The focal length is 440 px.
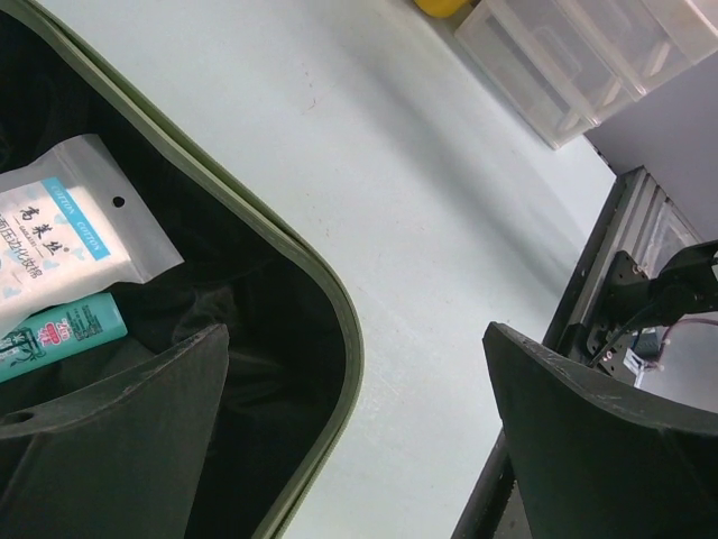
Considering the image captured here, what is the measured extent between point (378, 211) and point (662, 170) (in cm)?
59.4

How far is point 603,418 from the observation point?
0.248 feet

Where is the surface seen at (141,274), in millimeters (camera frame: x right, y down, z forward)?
(-152, 1, 301)

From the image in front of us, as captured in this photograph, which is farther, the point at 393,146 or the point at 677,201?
the point at 677,201

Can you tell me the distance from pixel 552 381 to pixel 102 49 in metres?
0.462

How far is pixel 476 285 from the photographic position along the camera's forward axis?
52.0cm

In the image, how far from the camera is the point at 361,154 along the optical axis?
0.494 metres

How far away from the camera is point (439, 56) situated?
0.601 metres

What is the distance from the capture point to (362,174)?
0.488 m

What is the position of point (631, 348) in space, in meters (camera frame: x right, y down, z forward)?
(0.376, 0.106, 0.609)

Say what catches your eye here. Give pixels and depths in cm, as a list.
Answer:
- packet [67, 236]: 27.8 cm

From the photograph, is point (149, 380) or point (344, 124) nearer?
point (149, 380)

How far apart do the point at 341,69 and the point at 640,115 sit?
53.0 centimetres

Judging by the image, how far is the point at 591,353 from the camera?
0.563m

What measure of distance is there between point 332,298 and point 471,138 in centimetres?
37.8

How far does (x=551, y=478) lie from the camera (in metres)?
0.097

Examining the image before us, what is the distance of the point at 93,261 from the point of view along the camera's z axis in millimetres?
282

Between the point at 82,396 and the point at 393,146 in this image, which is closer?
the point at 82,396
